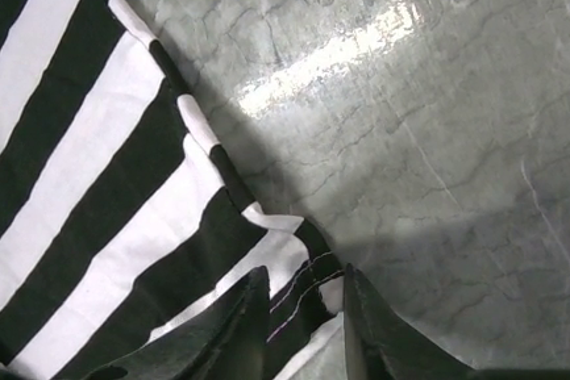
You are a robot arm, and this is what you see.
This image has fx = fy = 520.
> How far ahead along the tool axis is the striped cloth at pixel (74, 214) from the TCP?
4.3 centimeters
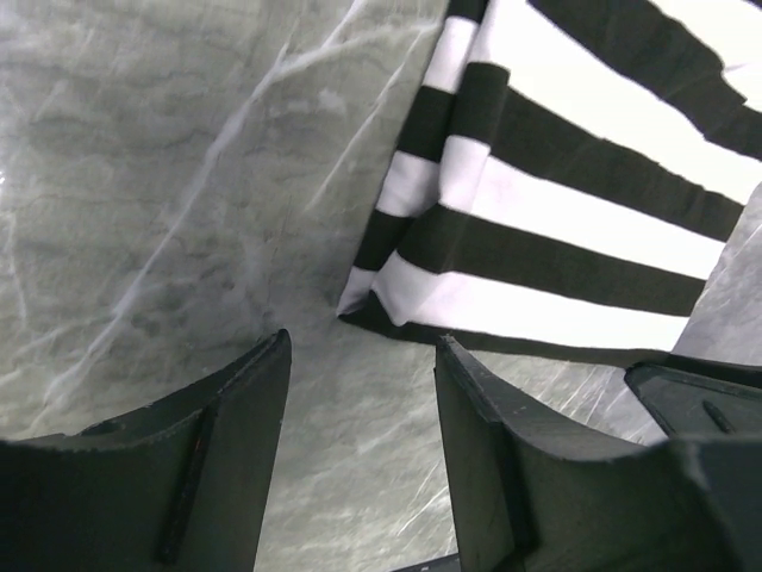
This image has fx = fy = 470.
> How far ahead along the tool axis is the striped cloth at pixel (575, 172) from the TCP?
5.6 centimeters
